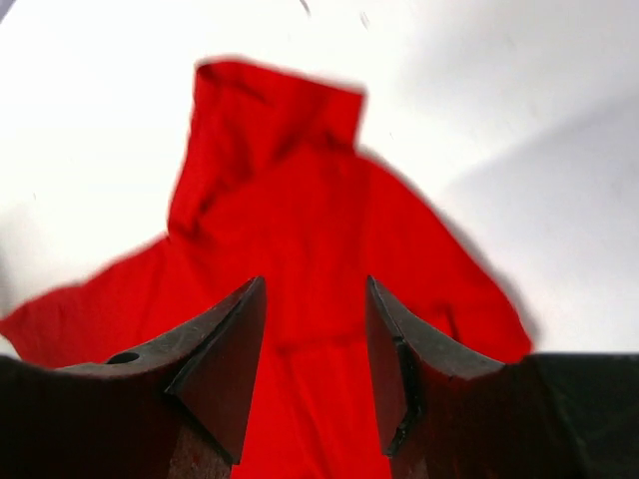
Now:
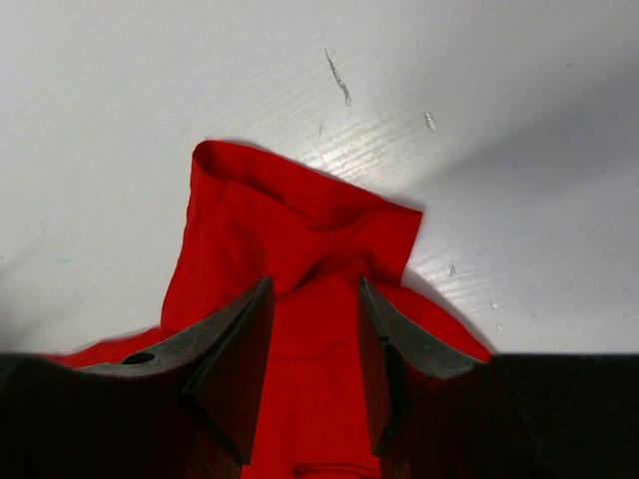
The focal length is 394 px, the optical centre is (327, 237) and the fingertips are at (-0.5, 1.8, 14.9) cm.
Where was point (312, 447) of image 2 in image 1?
[292, 324]
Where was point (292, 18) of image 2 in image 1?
out of view
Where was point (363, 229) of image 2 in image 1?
[320, 109]
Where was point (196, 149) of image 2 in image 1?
[199, 68]
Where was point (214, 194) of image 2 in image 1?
[212, 99]
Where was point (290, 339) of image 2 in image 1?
[269, 213]
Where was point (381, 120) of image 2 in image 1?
[331, 24]
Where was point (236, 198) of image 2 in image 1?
[228, 101]
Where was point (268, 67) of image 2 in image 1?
out of view
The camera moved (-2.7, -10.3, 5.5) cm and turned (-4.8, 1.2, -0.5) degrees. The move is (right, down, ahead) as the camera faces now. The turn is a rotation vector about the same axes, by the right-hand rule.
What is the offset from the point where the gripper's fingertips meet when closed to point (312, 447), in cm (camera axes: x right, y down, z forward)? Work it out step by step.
In image 1: (292, 324)
Lens distortion: small
With the camera's turn undone = (292, 324) rotated by (4.8, -1.2, 0.5) degrees = (284, 290)
Parallax in y = 290 - 447 = -157 px
Pixels from centre = 290 - 237 = 53 px
Depth = (focal length * move down - pixels from centre * move ahead) / parallax = (394 * (-10.3) - 53 * 5.5) / (-157) = (-4058.2 - 291.5) / (-157) = -4349.7 / (-157) = 27.7 cm
Right of the camera = (x - centre x) * depth / focal length = (312 - 327) * 27.7 / 394 = -1.1 cm
Down from the camera = (y - centre y) * depth / focal length = (447 - 237) * 27.7 / 394 = 14.8 cm
From the fingertips = (right, down, depth) - fingertips = (-1.1, 14.8, 27.7) - (-0.5, 1.8, 14.9) = (-0.6, 13.0, 12.8) cm
Between the fingers? no
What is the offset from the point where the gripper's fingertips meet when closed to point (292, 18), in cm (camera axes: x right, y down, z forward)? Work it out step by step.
In image 1: out of view, so can't triangulate
Depth: about 18.6 cm
Right of the camera: about -1.7 cm
Down from the camera: about -10.5 cm
From the fingertips = (right, down, depth) - fingertips = (-1.7, -10.5, 18.6) - (-0.5, 1.8, 14.9) = (-1.2, -12.3, 3.7) cm
Between the fingers? no
